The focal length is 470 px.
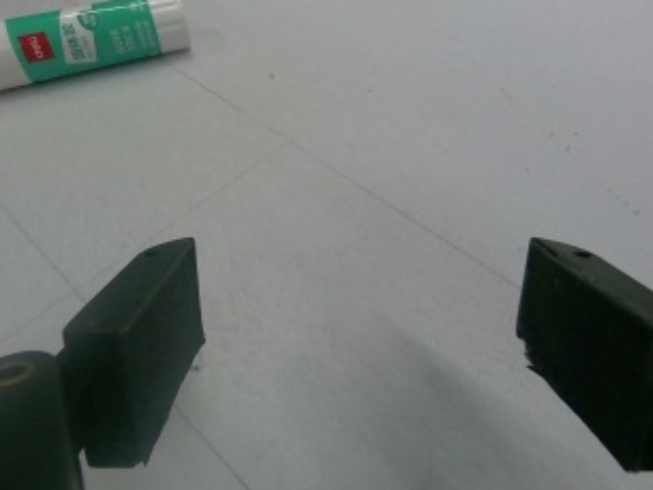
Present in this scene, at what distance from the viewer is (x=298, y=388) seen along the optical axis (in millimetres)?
126

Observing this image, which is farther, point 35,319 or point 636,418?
point 35,319

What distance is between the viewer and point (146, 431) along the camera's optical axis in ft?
0.235

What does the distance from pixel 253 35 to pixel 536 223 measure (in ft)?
0.520

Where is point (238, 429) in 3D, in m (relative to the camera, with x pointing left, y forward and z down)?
(0.023, 0.119, 0.047)

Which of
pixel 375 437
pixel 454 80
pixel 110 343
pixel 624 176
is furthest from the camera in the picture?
pixel 454 80

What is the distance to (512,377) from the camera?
130 mm

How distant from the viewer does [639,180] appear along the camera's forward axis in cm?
17.5

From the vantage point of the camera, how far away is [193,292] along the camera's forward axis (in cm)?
9.6

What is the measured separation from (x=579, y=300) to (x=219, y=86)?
0.171 meters

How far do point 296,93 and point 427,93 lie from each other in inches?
2.24

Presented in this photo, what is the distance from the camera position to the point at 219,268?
148mm

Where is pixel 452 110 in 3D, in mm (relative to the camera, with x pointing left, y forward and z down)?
(-53, 196, -57)

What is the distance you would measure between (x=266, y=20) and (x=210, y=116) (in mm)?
79

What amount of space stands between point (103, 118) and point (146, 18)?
0.161 ft

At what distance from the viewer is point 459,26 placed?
23.6 cm

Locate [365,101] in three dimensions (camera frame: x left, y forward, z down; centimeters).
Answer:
(-1.6, 19.8, -6.1)

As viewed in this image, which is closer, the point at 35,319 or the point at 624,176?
the point at 35,319

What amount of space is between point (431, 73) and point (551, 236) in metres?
0.095

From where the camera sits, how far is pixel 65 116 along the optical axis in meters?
0.189

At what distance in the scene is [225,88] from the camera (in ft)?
0.660

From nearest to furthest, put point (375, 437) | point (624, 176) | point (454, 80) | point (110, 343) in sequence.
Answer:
point (110, 343), point (375, 437), point (624, 176), point (454, 80)
